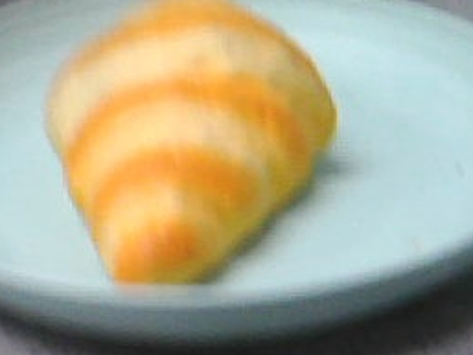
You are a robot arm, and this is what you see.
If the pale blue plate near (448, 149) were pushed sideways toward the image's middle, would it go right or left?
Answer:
left
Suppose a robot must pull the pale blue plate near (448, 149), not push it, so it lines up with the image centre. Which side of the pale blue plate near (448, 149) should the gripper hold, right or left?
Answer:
left
